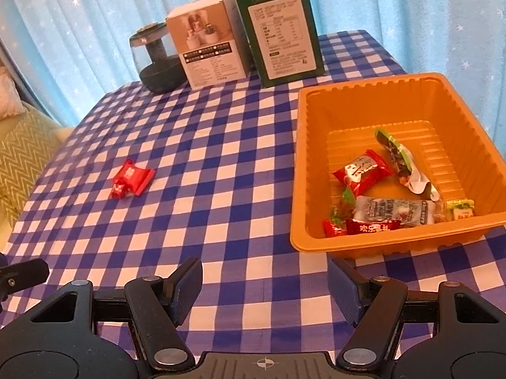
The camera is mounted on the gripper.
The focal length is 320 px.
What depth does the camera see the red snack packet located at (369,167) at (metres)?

0.343 metres

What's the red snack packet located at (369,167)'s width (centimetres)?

3.5 centimetres

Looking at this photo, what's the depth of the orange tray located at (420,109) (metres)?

0.418 metres

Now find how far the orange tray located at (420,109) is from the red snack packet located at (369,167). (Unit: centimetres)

16.0 centimetres

